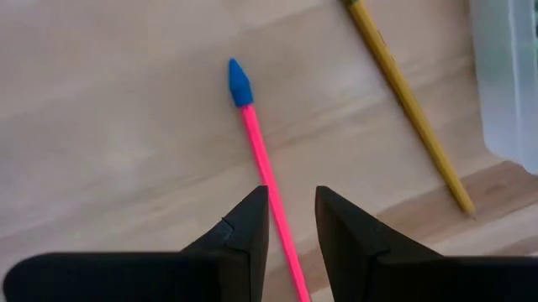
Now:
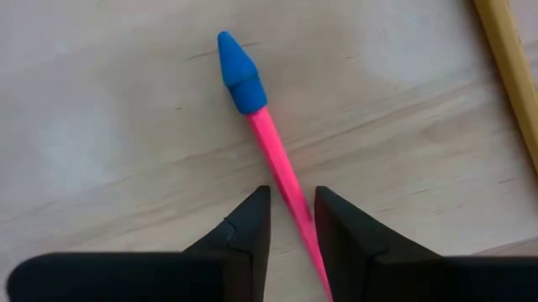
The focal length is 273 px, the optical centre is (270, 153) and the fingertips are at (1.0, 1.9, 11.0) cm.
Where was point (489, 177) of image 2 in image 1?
[397, 146]
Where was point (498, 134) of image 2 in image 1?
[397, 118]
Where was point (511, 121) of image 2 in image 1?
[402, 111]
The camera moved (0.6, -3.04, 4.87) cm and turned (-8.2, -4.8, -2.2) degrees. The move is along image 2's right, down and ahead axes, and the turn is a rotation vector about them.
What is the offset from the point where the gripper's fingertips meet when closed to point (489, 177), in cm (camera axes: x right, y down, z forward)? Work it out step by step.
In image 1: (397, 146)
Lens distortion: small
Corrected for the turn = (397, 146) rotated by (8.2, 4.8, 2.2) degrees = (429, 111)
Disparity in y = 111 - 177 = -66 px
Pixels from centre = 111 - 153 = -42 px
Depth = (focal length · move down - pixels from centre · move ahead) / disparity = (273 · (-3.04) - (-42) · 4.87) / (-66) = (-829.92 - (-204.54)) / (-66) = -625.38 / (-66) = 9.5 cm
Right of the camera = (x - centre x) · depth / focal length = (489 - 270) · 9.5 / 273 = 7.6 cm
Down from the camera = (y - centre y) · depth / focal length = (177 - 153) · 9.5 / 273 = 0.8 cm
From the fingertips = (right, down, depth) - fingertips = (7.6, 0.8, 9.5) - (1.0, 1.9, 11.0) = (6.6, -1.1, -1.5) cm
Between the fingers? no
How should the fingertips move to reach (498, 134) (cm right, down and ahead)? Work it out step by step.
In image 1: (397, 118)
Lens distortion: small
Corrected for the turn = (397, 118) rotated by (8.2, 4.8, 2.2) degrees = (432, 80)
Disparity in x = 432 - 498 = -66 px
Pixels from centre = 432 - 270 = 162 px
Depth = (focal length · move right - pixels from centre · move ahead) / disparity = (273 · 0.6 - 162 · 4.87) / (-66) = (163.8 - 788.94) / (-66) = -625.14 / (-66) = 9.5 cm
Right of the camera = (x - centre x) · depth / focal length = (498 - 270) · 9.5 / 273 = 7.9 cm
Down from the camera = (y - centre y) · depth / focal length = (134 - 153) · 9.5 / 273 = -0.7 cm
From the fingertips = (right, down, depth) - fingertips = (7.9, -0.7, 9.5) - (1.0, 1.9, 11.0) = (6.9, -2.6, -1.5) cm
Between the fingers? no
